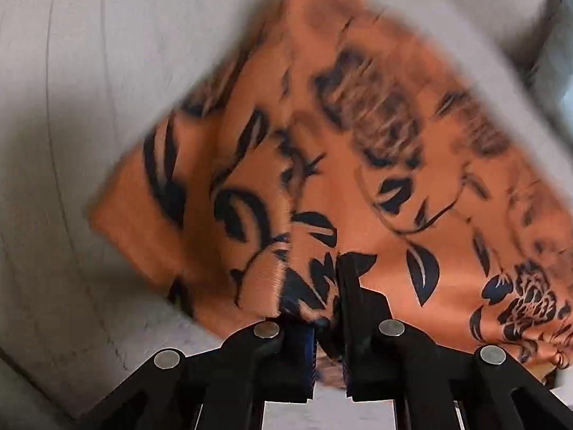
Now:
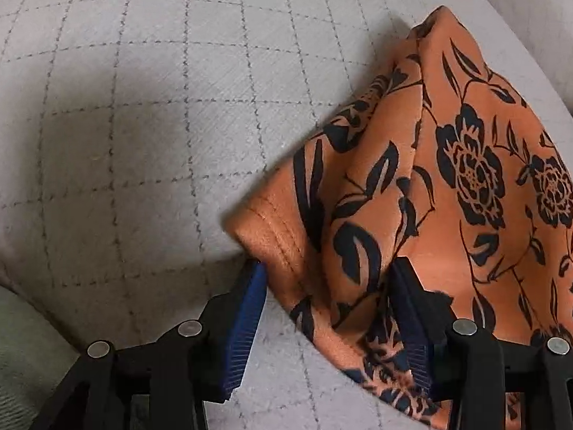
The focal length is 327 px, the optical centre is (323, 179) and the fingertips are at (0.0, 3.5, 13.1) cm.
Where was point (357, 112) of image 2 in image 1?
[216, 81]
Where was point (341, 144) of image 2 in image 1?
[199, 116]
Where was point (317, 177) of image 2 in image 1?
[172, 154]
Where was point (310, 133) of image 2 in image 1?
[169, 110]
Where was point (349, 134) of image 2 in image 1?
[207, 104]
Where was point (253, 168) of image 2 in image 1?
[110, 158]
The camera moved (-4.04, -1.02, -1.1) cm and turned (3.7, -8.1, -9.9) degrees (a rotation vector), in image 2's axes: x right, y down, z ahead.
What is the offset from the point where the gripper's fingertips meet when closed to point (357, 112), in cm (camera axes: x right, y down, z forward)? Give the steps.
Same point in image 1: (216, 81)
Lens distortion: too large to triangulate
Depth ≈ 16.1 cm
Right of the camera = (x - centre x) × depth / focal length = (357 - 323) × 16.1 / 327 = 1.7 cm
Down from the camera = (y - centre y) × depth / focal length = (112 - 179) × 16.1 / 327 = -3.3 cm
Offset = (right, down, depth) - fingertips = (1.7, -3.3, 16.1) - (0.0, 3.5, 13.1) = (1.7, -6.8, 3.0) cm
Would closing now pinch that exact spot? no
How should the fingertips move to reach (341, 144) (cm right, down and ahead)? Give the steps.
Same point in image 1: (199, 116)
Lens distortion: too large to triangulate
Depth ≈ 14.8 cm
Right of the camera = (x - centre x) × depth / focal length = (341 - 323) × 14.8 / 327 = 0.8 cm
Down from the camera = (y - centre y) × depth / focal length = (144 - 179) × 14.8 / 327 = -1.6 cm
Offset = (right, down, depth) - fingertips = (0.8, -1.6, 14.8) - (0.0, 3.5, 13.1) = (0.8, -5.1, 1.7) cm
Would closing now pinch that exact spot? no
